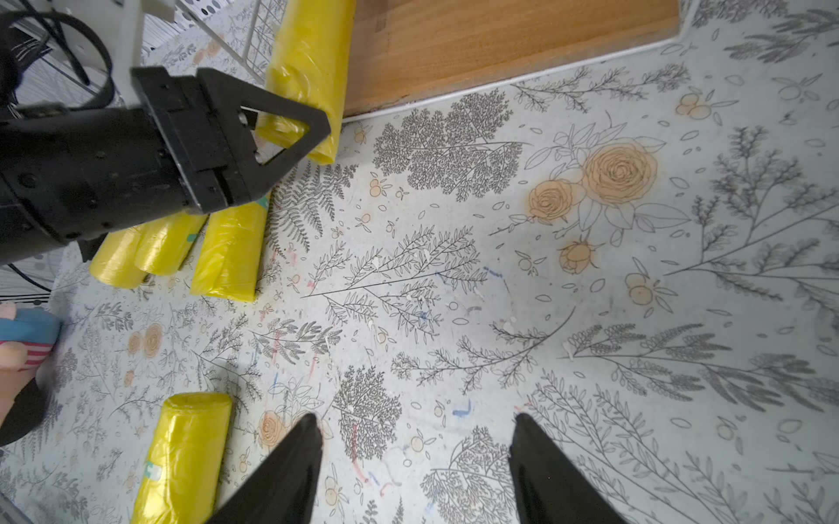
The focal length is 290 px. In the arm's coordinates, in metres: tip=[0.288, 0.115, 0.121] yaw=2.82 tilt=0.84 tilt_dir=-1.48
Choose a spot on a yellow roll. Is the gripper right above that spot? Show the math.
Yellow roll: pixel (313, 55)
Going straight down, the gripper lands at: (484, 393)
Offset right in the picture ~ -0.098 m
Offset up in the picture ~ 0.222 m
Picture right, in the arm's axes = (cos(yaw), sin(yaw)) = (cos(2.82), sin(2.82)) = (-0.949, 0.316)
Picture up, in the arm's axes = (-sin(yaw), cos(yaw)) = (-0.316, -0.949)
Move = offset right * picture right + offset up * picture up = -0.098 * (-0.949, 0.316) + 0.222 * (-0.316, -0.949) = (0.023, -0.242) m
Goal = tip + move = (0.288, 0.115) + (0.023, -0.242) = (0.311, -0.127) m
Distance to move = sqrt(0.023**2 + (-0.242)**2) = 0.243 m
Lined up (within 0.02 m)? 0.243 >= 0.02, so no
